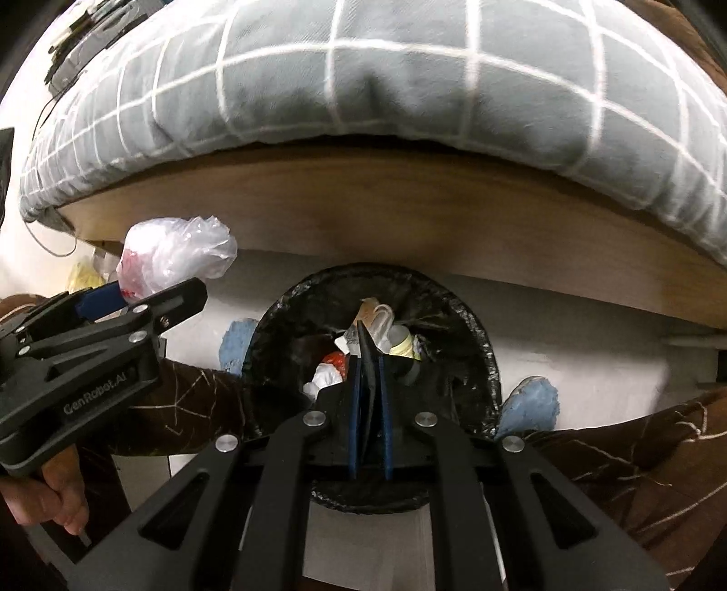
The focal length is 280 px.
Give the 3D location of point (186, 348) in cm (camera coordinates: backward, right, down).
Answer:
(-57.6, -45.3, 12.9)

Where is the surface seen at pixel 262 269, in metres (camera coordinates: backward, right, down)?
(-0.593, -0.241, -0.060)

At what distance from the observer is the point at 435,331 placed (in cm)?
34.0

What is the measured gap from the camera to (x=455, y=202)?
16.1 cm

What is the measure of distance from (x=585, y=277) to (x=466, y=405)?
0.631 ft

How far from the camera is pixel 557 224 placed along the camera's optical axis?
0.15m

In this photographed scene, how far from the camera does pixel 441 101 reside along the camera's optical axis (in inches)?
2.93

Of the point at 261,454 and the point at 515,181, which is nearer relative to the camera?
the point at 261,454

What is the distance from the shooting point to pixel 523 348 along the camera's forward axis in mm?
484

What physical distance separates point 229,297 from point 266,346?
36.3 cm

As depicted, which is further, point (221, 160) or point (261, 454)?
point (221, 160)

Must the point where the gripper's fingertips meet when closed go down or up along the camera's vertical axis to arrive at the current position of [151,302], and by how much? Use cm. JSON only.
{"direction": "up", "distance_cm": 3.4}

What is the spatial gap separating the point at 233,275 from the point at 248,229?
0.39 meters

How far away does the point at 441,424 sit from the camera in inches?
2.86

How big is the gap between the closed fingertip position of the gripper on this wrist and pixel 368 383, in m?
0.02

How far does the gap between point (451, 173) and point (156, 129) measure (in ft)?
0.53

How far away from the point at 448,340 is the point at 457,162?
230mm

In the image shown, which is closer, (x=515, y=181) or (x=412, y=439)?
(x=412, y=439)

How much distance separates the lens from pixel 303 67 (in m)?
0.07

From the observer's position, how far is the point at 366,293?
0.34 m

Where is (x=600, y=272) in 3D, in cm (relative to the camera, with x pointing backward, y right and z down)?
(-19.0, 21.0, -2.2)

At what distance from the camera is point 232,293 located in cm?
59.0

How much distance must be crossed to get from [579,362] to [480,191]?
0.53 meters

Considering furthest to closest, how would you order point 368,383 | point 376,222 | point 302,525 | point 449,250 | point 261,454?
point 449,250 → point 376,222 → point 368,383 → point 261,454 → point 302,525

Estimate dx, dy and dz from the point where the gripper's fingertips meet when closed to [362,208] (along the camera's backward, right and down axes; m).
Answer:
(-0.062, -0.006, -0.098)

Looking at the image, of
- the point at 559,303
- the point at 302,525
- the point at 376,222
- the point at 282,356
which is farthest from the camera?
the point at 559,303

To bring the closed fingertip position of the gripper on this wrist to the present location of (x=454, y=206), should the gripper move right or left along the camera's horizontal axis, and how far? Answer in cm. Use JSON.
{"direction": "right", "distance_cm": 5.2}
